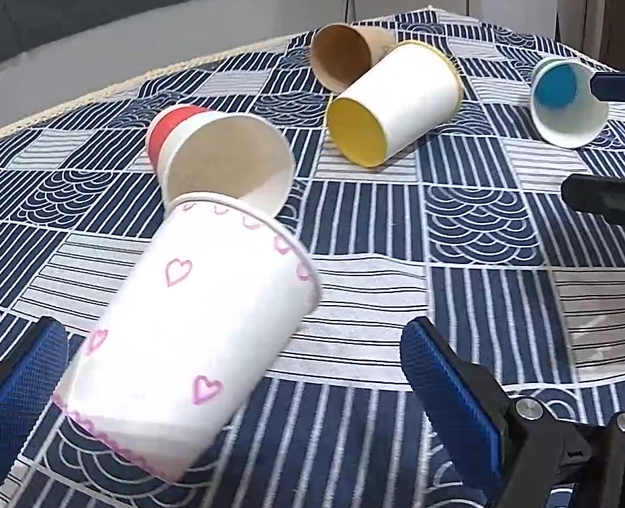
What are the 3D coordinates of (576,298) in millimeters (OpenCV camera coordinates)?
(146, 28, 192)

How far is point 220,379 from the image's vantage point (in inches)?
4.82

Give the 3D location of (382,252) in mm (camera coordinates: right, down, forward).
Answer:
(38, 0, 223)

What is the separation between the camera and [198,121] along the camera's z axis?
0.189 meters

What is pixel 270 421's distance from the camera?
0.510 ft

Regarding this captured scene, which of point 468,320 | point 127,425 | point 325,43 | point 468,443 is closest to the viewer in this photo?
point 468,443

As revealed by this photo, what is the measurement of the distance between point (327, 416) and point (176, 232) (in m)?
0.093

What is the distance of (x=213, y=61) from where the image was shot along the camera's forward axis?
1.581ft

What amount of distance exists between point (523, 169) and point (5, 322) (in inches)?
14.15

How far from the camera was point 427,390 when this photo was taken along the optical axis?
10.6 centimetres

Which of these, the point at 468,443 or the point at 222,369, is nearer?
the point at 468,443

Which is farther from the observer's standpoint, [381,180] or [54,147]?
[54,147]

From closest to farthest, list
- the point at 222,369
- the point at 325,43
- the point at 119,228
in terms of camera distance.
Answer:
the point at 222,369
the point at 119,228
the point at 325,43

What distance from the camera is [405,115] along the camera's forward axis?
10.21 inches

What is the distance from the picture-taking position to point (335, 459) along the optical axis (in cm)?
14.4

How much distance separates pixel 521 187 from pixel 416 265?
0.116 metres

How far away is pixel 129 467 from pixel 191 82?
40.8 cm

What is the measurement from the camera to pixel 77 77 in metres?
0.856

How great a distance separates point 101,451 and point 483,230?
0.228m

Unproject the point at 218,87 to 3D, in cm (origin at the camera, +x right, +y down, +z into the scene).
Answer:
(-9.8, -18.1, 41.4)

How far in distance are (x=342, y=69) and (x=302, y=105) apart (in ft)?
0.230

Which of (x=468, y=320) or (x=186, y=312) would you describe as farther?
(x=468, y=320)

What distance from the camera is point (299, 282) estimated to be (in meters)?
0.145
